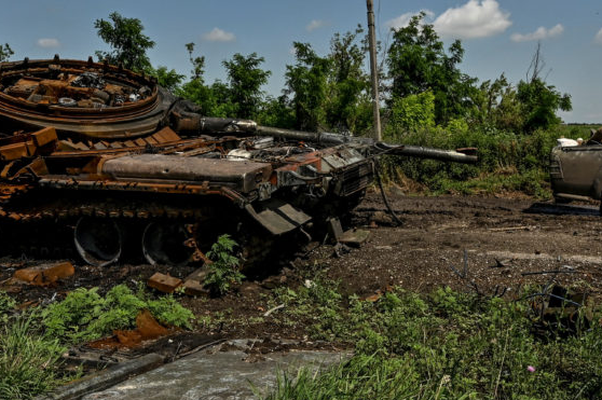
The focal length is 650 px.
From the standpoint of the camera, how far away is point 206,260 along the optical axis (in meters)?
7.06

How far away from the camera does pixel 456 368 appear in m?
4.00

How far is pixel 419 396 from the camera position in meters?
3.47

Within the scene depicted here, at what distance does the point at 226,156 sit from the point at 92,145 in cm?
191

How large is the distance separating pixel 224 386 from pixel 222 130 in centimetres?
689

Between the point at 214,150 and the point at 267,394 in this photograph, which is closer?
the point at 267,394

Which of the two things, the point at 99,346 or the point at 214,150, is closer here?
the point at 99,346

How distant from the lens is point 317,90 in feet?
63.8

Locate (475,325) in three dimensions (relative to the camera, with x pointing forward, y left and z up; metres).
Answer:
(4.94, -1.35, -0.97)

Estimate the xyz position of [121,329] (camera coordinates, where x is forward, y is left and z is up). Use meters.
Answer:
(5.64, 1.40, -1.03)

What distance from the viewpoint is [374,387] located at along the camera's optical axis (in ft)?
11.5

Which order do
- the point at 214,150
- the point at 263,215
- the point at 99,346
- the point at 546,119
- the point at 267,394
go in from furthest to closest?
the point at 546,119
the point at 214,150
the point at 263,215
the point at 99,346
the point at 267,394

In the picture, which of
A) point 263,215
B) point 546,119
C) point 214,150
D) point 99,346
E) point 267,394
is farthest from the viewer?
point 546,119

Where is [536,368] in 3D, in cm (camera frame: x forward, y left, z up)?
(397, -148, -106)

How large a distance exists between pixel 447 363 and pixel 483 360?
0.91ft

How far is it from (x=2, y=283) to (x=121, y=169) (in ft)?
5.94

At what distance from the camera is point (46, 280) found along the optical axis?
7.74 m

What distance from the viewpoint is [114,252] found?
837 cm

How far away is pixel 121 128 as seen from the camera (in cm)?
901

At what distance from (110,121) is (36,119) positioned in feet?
2.83

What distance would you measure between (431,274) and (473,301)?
1203mm

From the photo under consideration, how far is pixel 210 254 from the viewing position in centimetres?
717

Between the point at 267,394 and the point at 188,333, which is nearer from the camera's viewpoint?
the point at 267,394
